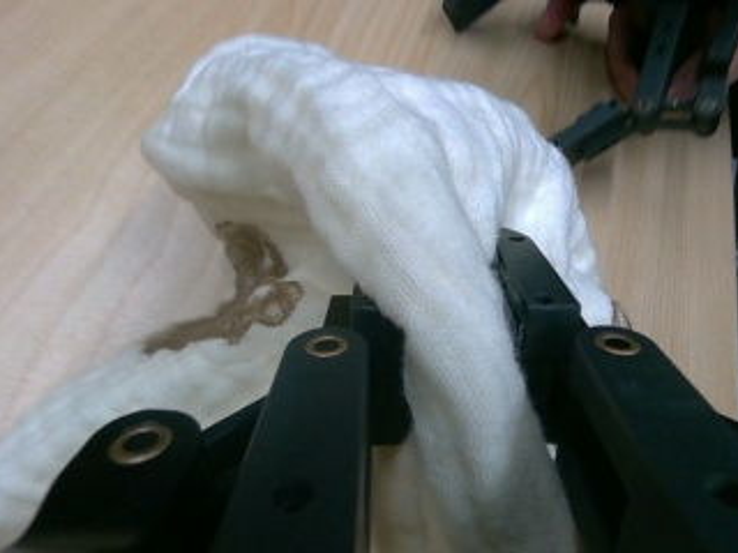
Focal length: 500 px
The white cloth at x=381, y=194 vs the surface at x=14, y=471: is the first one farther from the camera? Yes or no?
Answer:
No
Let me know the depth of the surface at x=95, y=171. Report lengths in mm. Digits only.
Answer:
186
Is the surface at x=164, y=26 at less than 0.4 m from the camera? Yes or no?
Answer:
Yes
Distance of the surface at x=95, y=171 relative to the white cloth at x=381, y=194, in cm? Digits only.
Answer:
14.3
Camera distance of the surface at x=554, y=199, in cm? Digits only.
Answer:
13.8
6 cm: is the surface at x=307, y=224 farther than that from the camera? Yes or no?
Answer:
Yes
